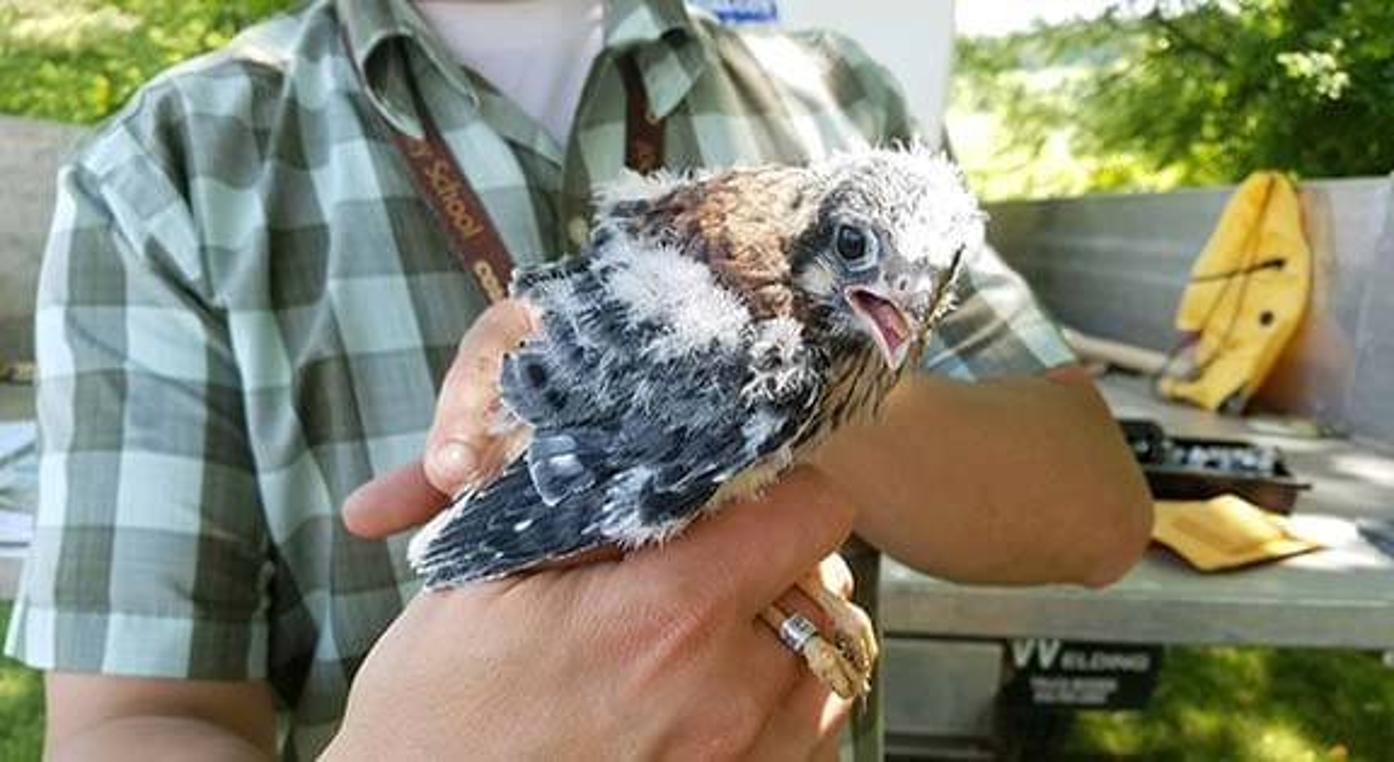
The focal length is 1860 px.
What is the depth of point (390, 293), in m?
0.710
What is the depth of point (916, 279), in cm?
55.8
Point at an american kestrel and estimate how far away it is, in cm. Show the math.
Location: (710, 361)
Edge pixels: (429, 584), (952, 168)
Span in the image = sqrt((952 - 429)^2 + (584 - 168)^2) = 668 px
Real span ≈ 20.7 cm
Distance = focal length * real span / span in the image = 1860 * 20.7 / 668 = 57.6 cm
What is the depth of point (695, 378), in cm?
57.3
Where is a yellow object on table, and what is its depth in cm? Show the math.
Location: (1245, 296)
Edge pixels: (1208, 407), (1281, 177)
Span in the image = sqrt((1281 - 1208)^2 + (407 - 177)^2) = 241 px
Real span ≈ 20.3 cm
Distance = focal length * real span / span in the image = 1860 * 20.3 / 241 = 156.7 cm
